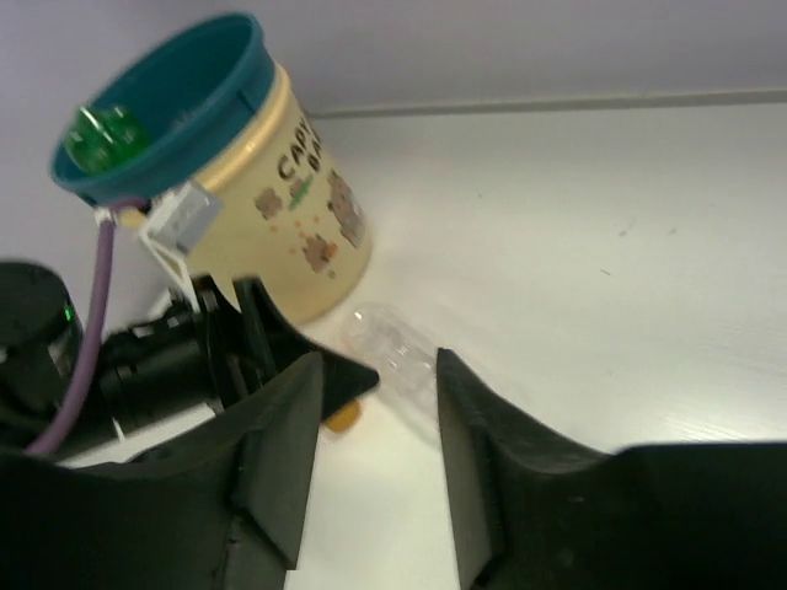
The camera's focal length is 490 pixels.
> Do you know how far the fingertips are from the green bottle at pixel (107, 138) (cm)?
~37.0 centimeters
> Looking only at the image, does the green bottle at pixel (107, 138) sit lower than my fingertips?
no
